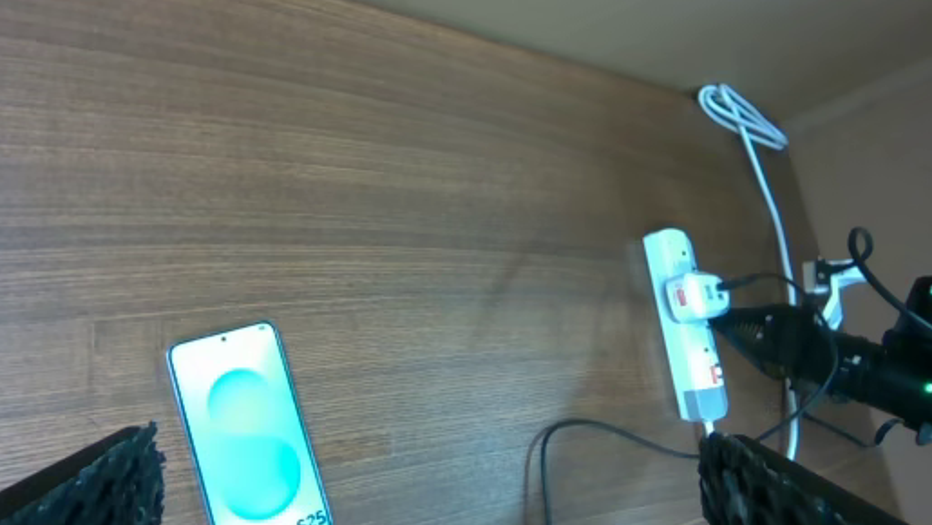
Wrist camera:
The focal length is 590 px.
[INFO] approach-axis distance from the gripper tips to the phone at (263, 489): 19.0 cm
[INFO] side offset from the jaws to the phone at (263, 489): 11.1 cm left
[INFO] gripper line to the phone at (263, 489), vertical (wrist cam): 22.0 cm down
